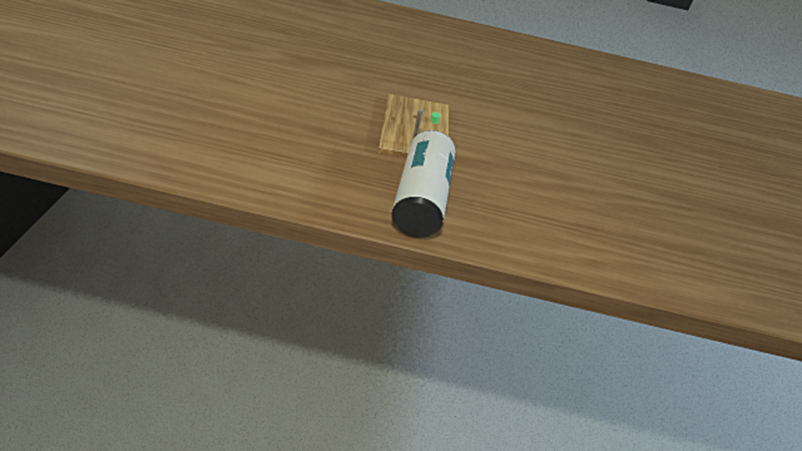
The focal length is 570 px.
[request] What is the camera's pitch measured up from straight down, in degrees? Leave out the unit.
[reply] 48
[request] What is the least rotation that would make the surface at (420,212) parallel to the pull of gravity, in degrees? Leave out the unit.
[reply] 0
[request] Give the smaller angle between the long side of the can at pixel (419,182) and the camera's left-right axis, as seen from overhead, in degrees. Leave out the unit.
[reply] 80
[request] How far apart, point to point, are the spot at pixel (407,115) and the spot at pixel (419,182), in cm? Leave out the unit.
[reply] 20.0
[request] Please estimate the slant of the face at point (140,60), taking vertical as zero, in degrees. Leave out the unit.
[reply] 90
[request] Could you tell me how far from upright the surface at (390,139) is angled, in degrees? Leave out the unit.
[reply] 90
